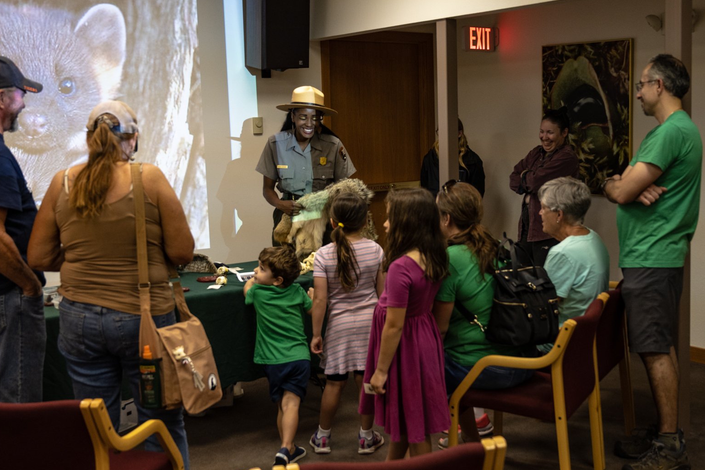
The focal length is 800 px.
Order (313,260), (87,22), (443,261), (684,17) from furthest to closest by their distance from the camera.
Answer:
(87,22) > (313,260) > (684,17) > (443,261)

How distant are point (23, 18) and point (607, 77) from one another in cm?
386

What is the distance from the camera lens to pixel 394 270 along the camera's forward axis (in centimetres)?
267

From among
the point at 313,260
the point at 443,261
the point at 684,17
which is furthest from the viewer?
the point at 313,260

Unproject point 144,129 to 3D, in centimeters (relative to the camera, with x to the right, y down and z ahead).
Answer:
(-144, -73, 556)

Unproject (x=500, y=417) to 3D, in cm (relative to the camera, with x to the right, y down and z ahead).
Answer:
(66, 81, 354)

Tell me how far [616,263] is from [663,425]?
8.03 ft

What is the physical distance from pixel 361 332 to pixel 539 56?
130 inches

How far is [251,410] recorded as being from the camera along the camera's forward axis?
4.35 m

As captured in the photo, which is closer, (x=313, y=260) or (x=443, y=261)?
(x=443, y=261)

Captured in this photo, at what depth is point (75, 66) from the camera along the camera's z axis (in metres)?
5.27

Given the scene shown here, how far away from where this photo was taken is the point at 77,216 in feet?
8.13

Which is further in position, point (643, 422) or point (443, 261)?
point (643, 422)

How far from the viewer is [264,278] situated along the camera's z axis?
3.55 m

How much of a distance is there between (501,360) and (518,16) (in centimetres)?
402

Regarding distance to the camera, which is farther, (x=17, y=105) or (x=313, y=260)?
(x=313, y=260)

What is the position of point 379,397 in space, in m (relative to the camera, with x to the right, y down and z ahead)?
(0.10, 0.58, 2.86)

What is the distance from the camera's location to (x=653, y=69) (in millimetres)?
3175

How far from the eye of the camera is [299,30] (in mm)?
5797

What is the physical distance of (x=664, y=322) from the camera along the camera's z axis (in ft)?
10.5

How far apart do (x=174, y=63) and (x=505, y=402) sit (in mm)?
3707

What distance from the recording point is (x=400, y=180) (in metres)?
6.90

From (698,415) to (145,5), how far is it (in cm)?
428
